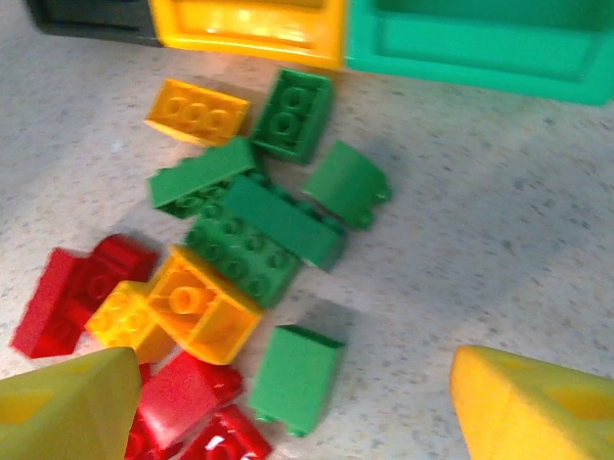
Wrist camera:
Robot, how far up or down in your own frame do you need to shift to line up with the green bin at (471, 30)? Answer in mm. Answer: up: 69
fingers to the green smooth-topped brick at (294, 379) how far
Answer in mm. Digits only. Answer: 95
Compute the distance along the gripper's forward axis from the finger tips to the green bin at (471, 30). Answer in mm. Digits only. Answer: 129
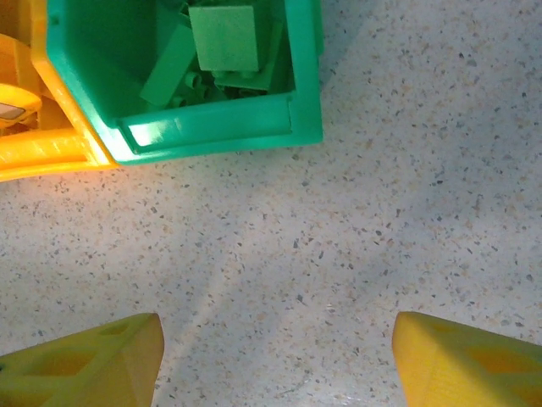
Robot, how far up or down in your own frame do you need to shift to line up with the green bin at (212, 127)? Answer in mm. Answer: up: 33
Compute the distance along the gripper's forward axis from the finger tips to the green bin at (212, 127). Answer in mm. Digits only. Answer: 106
